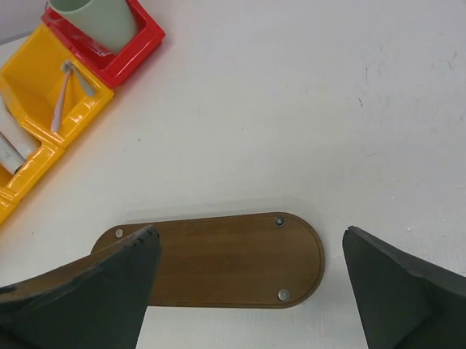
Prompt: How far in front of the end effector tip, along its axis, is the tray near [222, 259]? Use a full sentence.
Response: Along the gripper's pointing direction, the tray near [222, 259] lies ahead of the fingertips by 87 mm.

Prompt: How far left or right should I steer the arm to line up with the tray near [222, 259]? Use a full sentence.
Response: Measured left/right from the fingertips, the tray near [222, 259] sits 35 mm to the left.

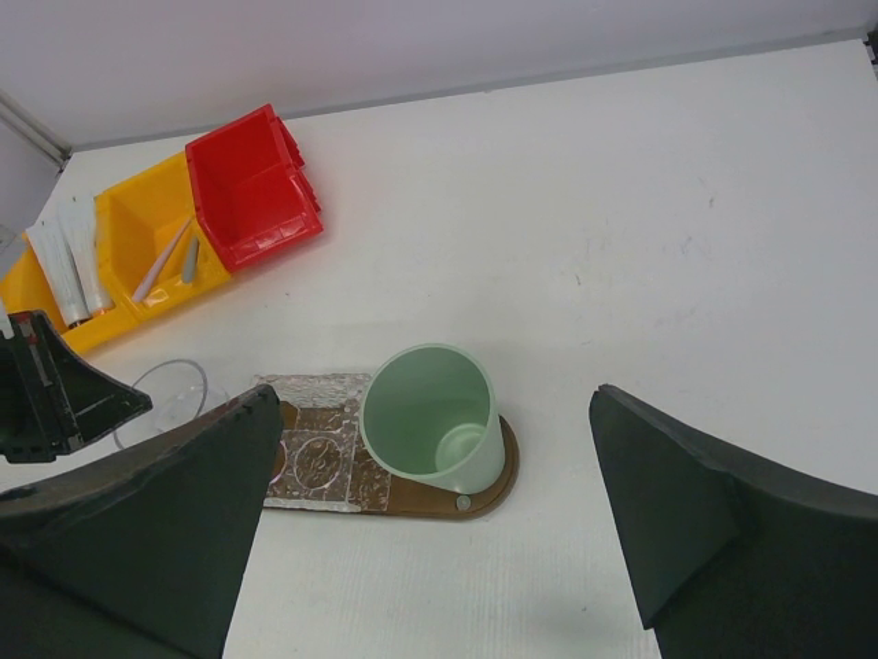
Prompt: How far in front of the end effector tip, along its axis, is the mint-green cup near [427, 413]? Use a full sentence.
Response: Along the gripper's pointing direction, the mint-green cup near [427, 413] lies ahead of the fingertips by 129 mm.

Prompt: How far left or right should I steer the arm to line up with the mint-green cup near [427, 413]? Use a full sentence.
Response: Measured left/right from the fingertips, the mint-green cup near [427, 413] sits 9 mm to the left.

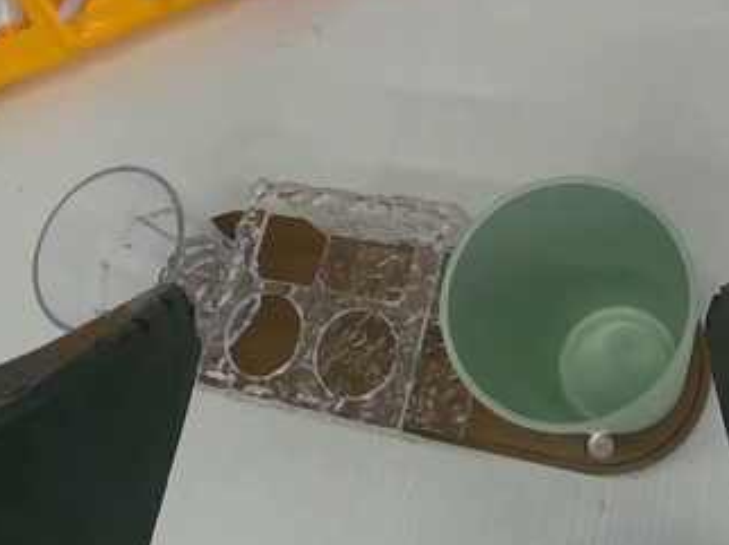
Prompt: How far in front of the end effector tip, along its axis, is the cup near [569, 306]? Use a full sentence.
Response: Along the gripper's pointing direction, the cup near [569, 306] lies ahead of the fingertips by 131 mm.

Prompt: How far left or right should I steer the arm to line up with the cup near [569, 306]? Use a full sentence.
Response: Measured left/right from the fingertips, the cup near [569, 306] sits 49 mm to the right.

